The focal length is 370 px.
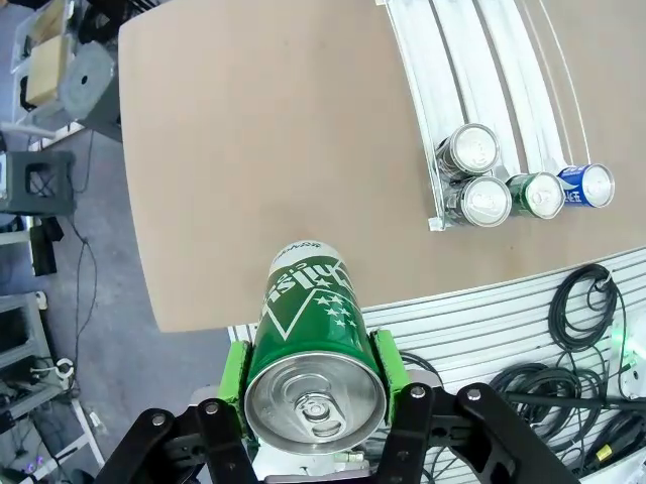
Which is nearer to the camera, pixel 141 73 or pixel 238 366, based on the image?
pixel 238 366

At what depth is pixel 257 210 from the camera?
1.788 feet

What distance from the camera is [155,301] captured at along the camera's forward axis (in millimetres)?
590

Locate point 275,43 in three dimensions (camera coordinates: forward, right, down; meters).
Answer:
(0.514, -0.075, -0.320)

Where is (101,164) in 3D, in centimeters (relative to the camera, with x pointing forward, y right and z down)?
(156.3, -110.2, -40.6)

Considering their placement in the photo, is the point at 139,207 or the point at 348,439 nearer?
the point at 348,439

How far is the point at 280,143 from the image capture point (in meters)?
0.530

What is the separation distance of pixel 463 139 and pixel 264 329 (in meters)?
0.313

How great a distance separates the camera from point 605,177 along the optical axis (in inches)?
13.41

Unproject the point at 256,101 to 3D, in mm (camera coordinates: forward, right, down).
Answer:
(528, -101, -223)

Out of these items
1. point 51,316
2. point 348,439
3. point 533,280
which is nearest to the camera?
point 348,439

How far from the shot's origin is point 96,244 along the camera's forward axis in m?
1.606

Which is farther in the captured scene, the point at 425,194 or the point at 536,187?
the point at 425,194

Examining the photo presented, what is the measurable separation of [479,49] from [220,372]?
1575 millimetres

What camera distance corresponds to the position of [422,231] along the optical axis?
20.31 inches

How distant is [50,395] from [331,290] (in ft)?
7.310

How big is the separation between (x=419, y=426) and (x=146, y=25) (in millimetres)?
736

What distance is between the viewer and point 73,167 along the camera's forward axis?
159.4 centimetres

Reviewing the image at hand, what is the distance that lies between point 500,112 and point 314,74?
0.285 m

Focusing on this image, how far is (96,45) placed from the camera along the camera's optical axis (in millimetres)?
1024

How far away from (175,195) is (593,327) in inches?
33.81

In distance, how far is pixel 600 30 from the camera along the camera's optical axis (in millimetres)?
432

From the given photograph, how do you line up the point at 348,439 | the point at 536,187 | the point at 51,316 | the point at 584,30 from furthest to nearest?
1. the point at 51,316
2. the point at 584,30
3. the point at 536,187
4. the point at 348,439
